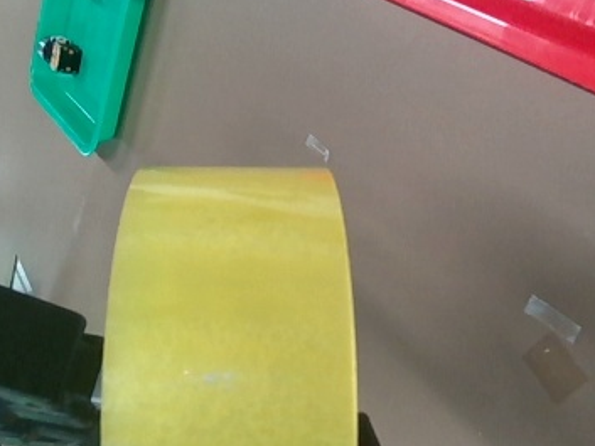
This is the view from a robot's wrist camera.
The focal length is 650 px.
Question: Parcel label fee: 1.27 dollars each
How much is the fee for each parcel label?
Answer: 1.27 dollars

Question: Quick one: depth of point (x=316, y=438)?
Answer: Roughly 0.126m.

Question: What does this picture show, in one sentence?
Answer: A large roll of yellow tape is seen close up above a brownish-grey surface, with part of a green tray holding a small item and the edge of a red tray nearby.

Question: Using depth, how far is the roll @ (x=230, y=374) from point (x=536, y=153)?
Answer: Best guess: 0.266m.

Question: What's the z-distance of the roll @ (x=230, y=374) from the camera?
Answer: That's 0.127m.

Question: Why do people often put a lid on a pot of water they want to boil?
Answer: The lid traps heat, so the water boils sooner.

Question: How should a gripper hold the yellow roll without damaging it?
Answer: Firmly but gently, without crushing it

